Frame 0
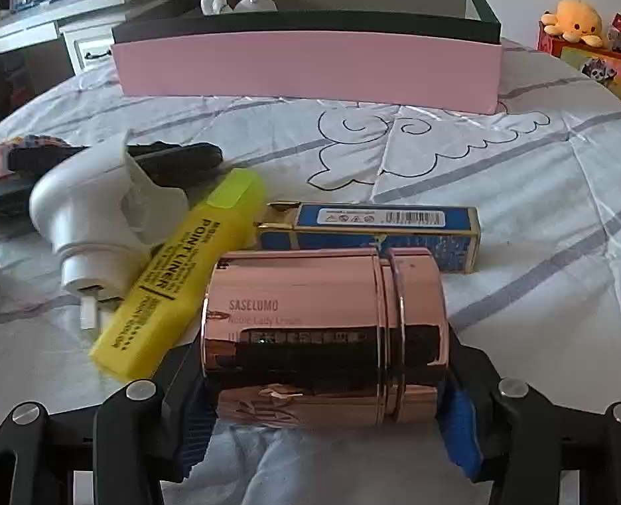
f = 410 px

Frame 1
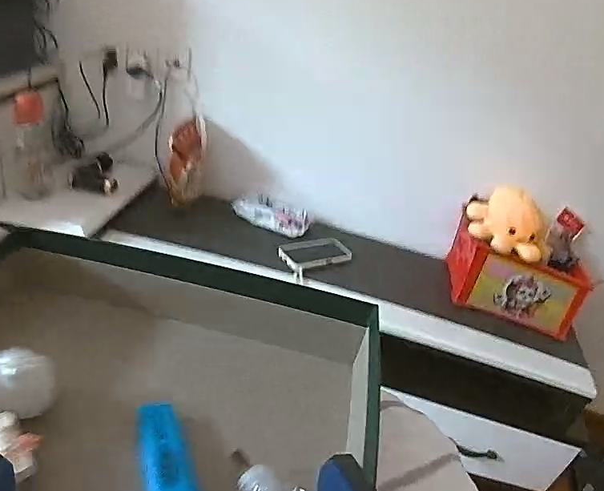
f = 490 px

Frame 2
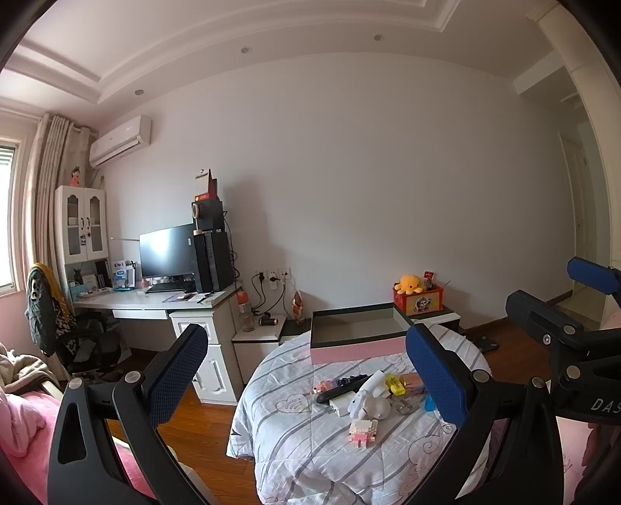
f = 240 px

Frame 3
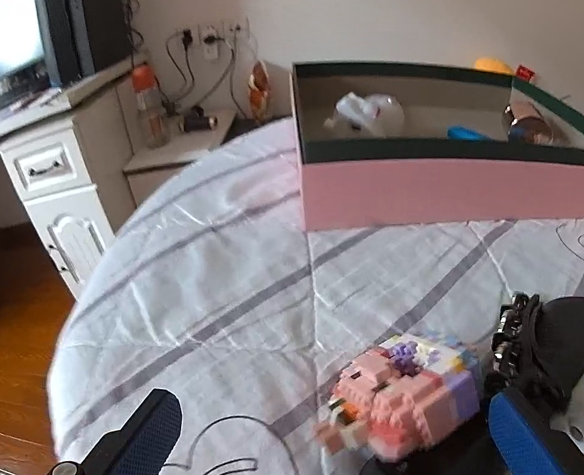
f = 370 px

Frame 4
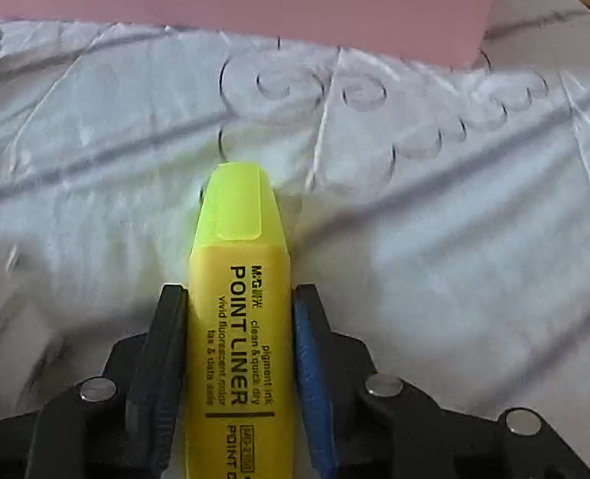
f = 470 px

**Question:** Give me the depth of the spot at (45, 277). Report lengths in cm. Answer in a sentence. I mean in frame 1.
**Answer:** The spot at (45, 277) is at a depth of 34.2 centimeters.

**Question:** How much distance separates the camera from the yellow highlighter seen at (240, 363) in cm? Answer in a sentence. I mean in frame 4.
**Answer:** The distance between the lens and the yellow highlighter seen at (240, 363) is 10.2 centimeters.

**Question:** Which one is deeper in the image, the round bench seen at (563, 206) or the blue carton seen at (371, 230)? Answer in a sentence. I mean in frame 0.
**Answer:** For the blue carton seen at (371, 230) versus the round bench seen at (563, 206), the deeper object is the round bench.

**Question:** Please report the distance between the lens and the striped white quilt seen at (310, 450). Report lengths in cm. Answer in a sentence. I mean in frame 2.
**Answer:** The camera depth at the striped white quilt seen at (310, 450) is 27.9 centimeters.

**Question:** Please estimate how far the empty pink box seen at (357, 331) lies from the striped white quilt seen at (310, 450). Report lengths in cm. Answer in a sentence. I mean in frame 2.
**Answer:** Measured point to point, the empty pink box seen at (357, 331) and the striped white quilt seen at (310, 450) are 44.8 centimeters apart.

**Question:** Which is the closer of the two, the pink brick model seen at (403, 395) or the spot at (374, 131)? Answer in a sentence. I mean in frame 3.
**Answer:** Of the pink brick model seen at (403, 395) and the spot at (374, 131), the one in front from the camera's view is the pink brick model seen at (403, 395).

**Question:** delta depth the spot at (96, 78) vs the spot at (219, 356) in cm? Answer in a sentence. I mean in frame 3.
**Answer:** The depth gap between the spot at (219, 356) and the farther spot at (96, 78) is 69.4 centimeters.

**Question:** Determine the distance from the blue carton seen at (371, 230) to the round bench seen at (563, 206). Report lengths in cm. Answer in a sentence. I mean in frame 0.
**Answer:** Between the blue carton seen at (371, 230) and the round bench seen at (563, 206), the distance is 9.6 centimeters.

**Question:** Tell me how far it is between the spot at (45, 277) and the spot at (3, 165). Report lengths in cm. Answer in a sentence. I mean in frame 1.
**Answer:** The distance separating the spot at (45, 277) and the spot at (3, 165) is roughly 88.0 centimeters.

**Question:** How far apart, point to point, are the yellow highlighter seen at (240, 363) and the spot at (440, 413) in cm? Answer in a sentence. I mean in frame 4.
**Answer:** The yellow highlighter seen at (240, 363) and the spot at (440, 413) are 4.6 centimeters apart.

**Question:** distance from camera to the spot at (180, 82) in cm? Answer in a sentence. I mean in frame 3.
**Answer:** The distance from the camera to the spot at (180, 82) is 123.0 centimeters.

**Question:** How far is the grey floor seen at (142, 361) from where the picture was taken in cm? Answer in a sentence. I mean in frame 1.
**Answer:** The range from the camera to the grey floor seen at (142, 361) is 31.3 centimeters.

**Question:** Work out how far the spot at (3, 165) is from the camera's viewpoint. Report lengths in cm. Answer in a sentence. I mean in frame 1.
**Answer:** The spot at (3, 165) lies at roughly 102.5 centimeters from the camera.

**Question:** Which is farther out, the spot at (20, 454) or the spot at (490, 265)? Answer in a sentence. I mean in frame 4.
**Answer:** Of the two, the spot at (20, 454) and the spot at (490, 265), the farther is the spot at (490, 265).

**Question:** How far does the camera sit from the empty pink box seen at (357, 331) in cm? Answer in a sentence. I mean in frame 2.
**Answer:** The depth of the empty pink box seen at (357, 331) is 69.5 centimeters.

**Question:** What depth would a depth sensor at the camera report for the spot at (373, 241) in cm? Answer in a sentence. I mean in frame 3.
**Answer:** The distance from the camera to the spot at (373, 241) comes out to 21.9 centimeters.

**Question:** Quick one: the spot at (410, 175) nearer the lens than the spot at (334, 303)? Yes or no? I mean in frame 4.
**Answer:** No.

